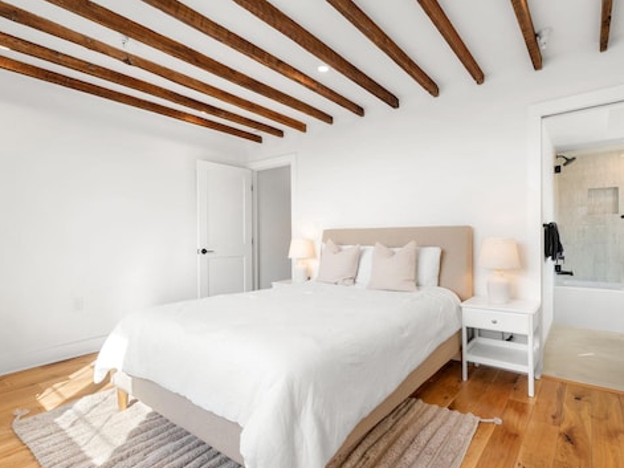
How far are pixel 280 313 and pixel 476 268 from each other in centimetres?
193

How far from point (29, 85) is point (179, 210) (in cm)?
174

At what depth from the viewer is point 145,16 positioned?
223 centimetres

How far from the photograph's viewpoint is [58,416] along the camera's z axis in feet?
7.54

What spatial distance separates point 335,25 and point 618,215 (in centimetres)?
505

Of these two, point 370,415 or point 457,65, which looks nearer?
point 370,415

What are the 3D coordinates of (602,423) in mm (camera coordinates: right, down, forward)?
(1720, 1120, 1950)

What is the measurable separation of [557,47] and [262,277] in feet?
14.5

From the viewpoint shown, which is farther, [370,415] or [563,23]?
[563,23]

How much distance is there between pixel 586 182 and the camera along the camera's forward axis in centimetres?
496

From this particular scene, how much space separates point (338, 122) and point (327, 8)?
1963mm

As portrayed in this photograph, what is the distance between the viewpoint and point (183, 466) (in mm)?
1750

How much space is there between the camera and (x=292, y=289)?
3.07 m

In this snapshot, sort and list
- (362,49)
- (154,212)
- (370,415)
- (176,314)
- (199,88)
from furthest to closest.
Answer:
(154,212)
(199,88)
(362,49)
(176,314)
(370,415)

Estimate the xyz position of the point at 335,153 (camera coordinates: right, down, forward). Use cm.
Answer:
(29, -94, 411)

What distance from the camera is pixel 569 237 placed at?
5111mm

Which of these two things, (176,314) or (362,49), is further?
(362,49)

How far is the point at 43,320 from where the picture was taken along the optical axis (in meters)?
3.33

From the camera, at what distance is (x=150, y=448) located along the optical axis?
1.90 metres

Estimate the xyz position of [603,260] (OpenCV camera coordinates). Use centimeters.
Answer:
(428, 39, 487)

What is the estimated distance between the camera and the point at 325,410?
4.51ft

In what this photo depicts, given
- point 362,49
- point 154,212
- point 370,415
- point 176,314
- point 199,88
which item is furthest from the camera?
point 154,212

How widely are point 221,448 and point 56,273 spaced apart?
2731mm
